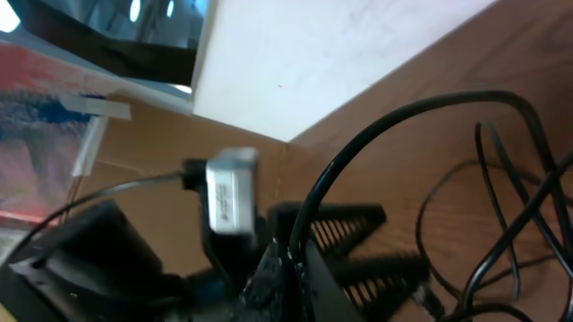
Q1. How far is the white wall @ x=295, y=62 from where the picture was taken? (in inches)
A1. 24.2 in from the camera.

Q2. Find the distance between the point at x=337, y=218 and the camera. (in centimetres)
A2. Estimated at 22.3 cm.

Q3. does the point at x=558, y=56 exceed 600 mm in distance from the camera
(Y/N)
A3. N.

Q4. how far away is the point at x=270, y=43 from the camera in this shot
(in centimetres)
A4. The point at x=270, y=43 sits about 57.1 cm away.

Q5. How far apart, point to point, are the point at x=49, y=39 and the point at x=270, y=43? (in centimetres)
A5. 72.6 cm or so.

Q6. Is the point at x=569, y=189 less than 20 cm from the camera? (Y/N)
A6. N.

